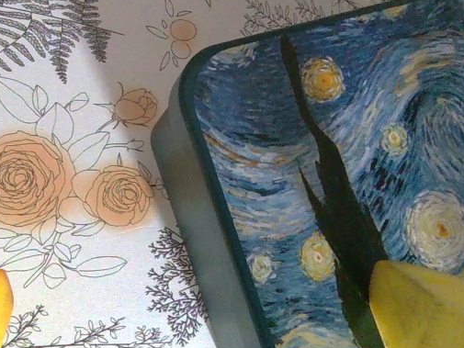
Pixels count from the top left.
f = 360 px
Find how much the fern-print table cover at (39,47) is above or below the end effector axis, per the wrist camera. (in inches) up by 1.8 in
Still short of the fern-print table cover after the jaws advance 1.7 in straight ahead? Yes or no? yes
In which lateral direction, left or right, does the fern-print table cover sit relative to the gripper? left
